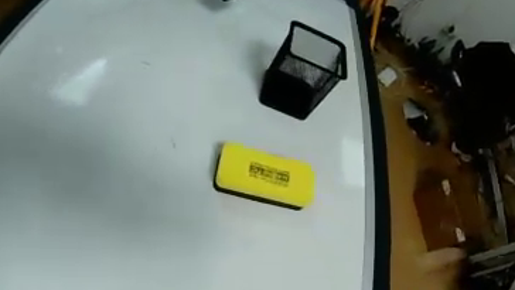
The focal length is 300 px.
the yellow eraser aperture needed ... 5.3 cm
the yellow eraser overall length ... 11.0 cm
